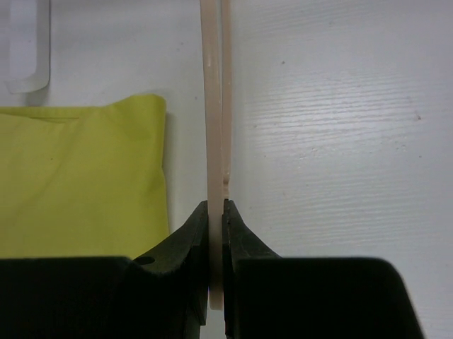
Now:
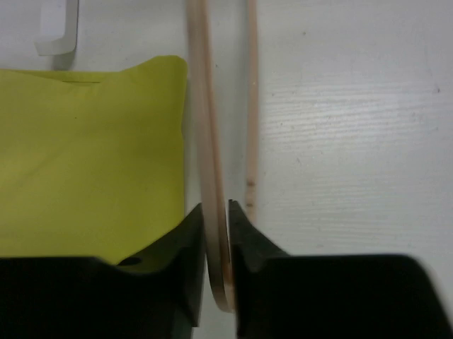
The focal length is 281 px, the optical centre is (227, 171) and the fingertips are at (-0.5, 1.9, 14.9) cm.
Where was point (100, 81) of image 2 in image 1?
[78, 117]
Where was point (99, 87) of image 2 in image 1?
[76, 124]
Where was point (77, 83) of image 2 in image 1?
[53, 120]
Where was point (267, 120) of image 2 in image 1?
[248, 153]
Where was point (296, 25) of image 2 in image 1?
[274, 55]
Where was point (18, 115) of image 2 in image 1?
out of view
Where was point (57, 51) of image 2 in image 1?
[30, 88]
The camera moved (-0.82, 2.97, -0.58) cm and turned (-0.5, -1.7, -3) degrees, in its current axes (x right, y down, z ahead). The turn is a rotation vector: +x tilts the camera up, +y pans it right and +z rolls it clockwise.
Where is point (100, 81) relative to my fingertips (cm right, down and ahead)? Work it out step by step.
Match in image 1: (78, 117)
Lens distortion: small
Corrected for the turn = (78, 117) rotated by (0.5, 1.7, 3) degrees = (91, 108)
Disparity in y = 108 − 81 = 27 px
Pixels from centre = 108 − 171 = -63 px
Depth = (focal length × move down − pixels from centre × move ahead) / disparity = (281 × 2.97 − (-63) × (-0.58)) / 27 = (834.57 − 36.54) / 27 = 798.03 / 27 = 29.6 cm
Right of the camera ≈ -13.5 cm
Down from the camera ≈ -9.6 cm
Offset = (right, down, depth) − fingertips = (-13.5, -9.6, 29.6) − (-0.5, 1.9, 14.9) = (-13.0, -11.5, 14.7) cm
Between the fingers? no
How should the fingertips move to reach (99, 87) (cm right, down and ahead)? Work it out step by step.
Match in image 1: (76, 124)
Lens distortion: small
Corrected for the turn = (76, 124) rotated by (0.5, 1.7, 3) degrees = (89, 115)
Disparity in y = 115 − 87 = 28 px
Pixels from centre = 115 − 171 = -56 px
Depth = (focal length × move down − pixels from centre × move ahead) / disparity = (281 × 2.97 − (-56) × (-0.58)) / 28 = (834.57 − 32.48) / 28 = 802.09 / 28 = 28.6 cm
Right of the camera ≈ -13.2 cm
Down from the camera ≈ -8.6 cm
Offset = (right, down, depth) − fingertips = (-13.2, -8.6, 28.6) − (-0.5, 1.9, 14.9) = (-12.7, -10.5, 13.7) cm
Between the fingers? no
